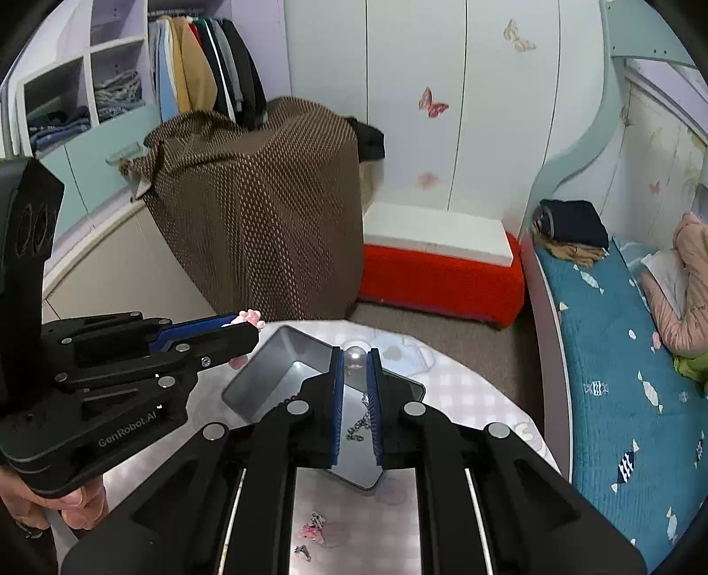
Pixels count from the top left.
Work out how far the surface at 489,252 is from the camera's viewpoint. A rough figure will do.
94 centimetres or so.
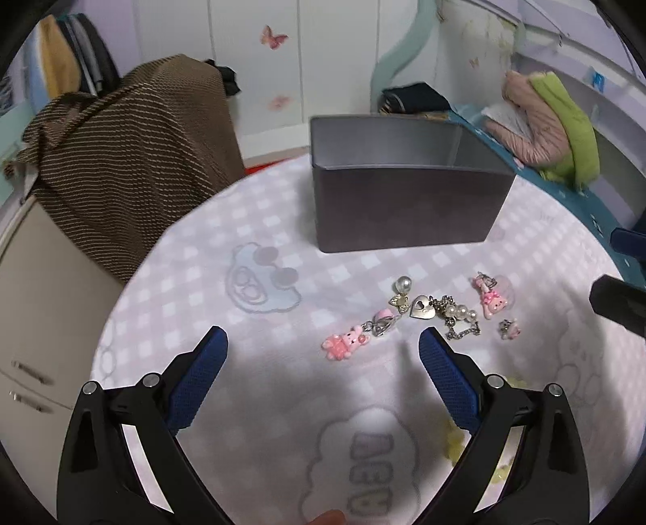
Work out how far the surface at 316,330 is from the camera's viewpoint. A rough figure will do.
14 centimetres or so.
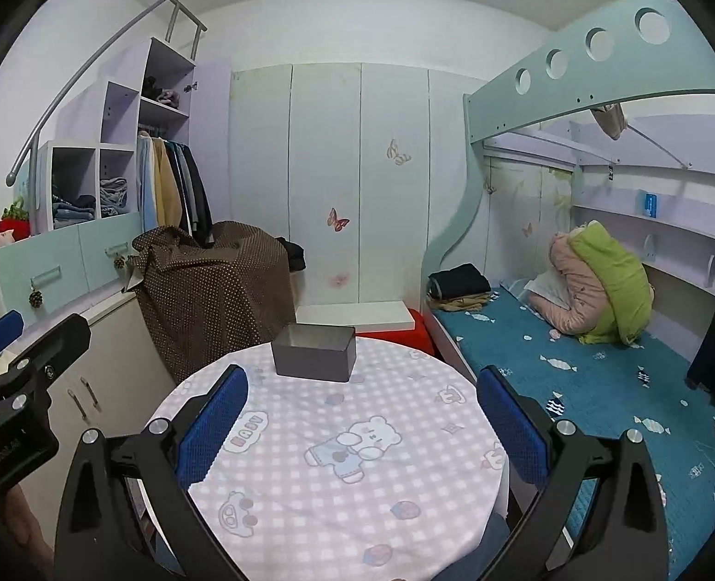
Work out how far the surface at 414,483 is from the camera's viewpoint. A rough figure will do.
28 centimetres or so.
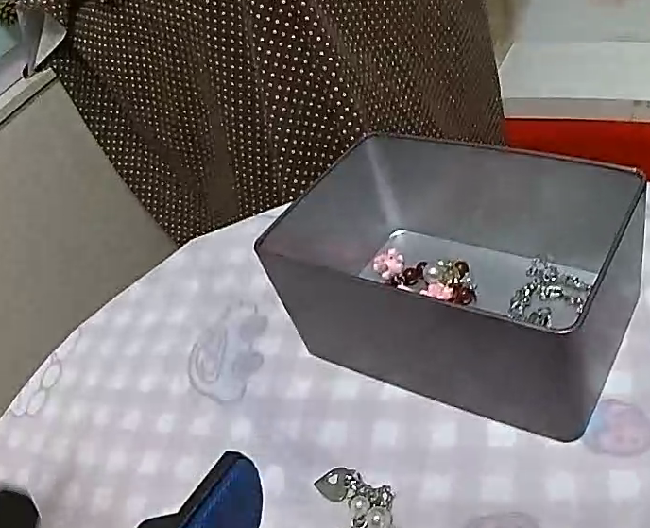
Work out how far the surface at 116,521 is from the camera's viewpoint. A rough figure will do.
25 centimetres or so.
